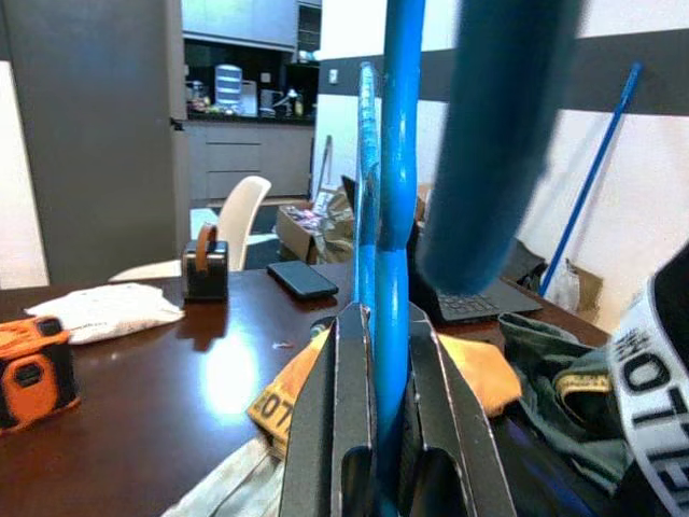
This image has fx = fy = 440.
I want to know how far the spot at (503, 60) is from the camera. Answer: 7.2 cm
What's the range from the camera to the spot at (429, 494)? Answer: 6.9 cm
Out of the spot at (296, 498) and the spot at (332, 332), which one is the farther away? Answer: the spot at (332, 332)
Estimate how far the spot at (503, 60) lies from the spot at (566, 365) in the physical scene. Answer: 41.6 cm
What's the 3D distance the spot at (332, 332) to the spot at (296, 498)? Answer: 3.7 cm
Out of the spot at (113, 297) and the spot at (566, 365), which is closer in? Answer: the spot at (566, 365)
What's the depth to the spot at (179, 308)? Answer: 64.3 cm
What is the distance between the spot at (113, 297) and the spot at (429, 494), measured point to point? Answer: 62.2 cm
